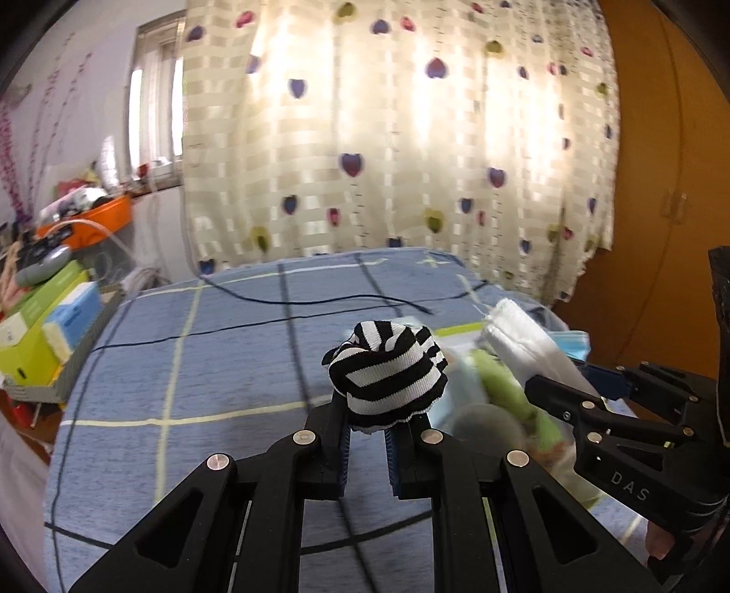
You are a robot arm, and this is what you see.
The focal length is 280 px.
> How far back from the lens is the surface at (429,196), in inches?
around 27.4 inches
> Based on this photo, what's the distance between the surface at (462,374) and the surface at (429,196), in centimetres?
around 58.3 centimetres
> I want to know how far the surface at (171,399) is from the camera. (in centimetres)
around 26.3 centimetres
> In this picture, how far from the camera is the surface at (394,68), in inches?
around 17.8 inches
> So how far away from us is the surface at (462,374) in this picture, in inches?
around 9.7 inches
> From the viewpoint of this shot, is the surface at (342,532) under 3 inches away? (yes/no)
no
